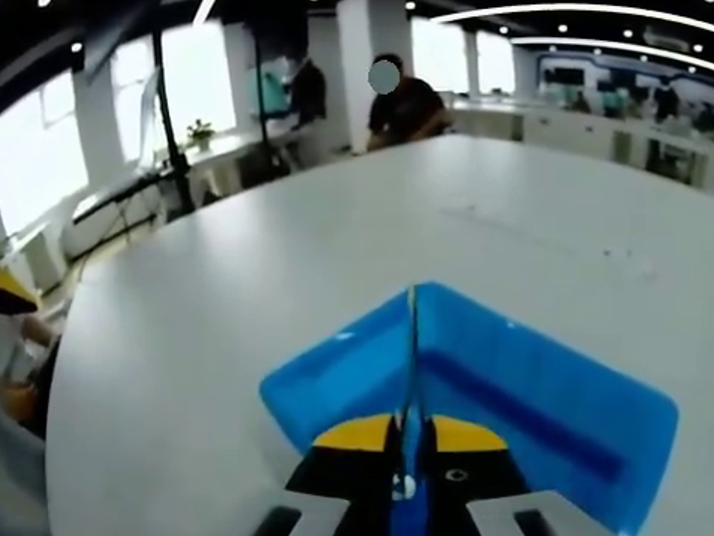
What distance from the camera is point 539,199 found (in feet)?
1.395

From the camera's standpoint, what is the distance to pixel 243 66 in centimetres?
339.5

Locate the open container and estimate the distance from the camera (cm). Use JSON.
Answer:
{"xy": [556, 418], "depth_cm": 13.4}

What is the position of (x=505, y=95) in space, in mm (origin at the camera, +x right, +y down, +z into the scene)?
(2506, -3090, 4536)

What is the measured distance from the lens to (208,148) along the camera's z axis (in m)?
2.398

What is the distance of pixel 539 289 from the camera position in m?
0.249

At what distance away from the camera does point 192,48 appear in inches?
113.36

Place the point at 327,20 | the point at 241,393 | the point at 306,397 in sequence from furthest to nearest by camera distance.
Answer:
the point at 327,20, the point at 241,393, the point at 306,397

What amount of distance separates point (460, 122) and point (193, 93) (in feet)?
10.628

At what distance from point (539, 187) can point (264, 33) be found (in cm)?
173.8

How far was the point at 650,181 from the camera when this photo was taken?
0.465m

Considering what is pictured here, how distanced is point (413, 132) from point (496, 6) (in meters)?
3.936

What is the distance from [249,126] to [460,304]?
4368mm

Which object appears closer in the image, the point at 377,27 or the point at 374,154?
the point at 374,154

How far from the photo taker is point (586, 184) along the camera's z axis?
1.552 ft

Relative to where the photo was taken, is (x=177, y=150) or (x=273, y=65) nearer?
(x=177, y=150)

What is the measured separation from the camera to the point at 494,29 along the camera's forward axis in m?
4.109

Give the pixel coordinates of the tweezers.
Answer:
(413, 340)

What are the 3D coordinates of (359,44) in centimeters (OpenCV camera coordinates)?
(-7.7, -266.9, 311.6)
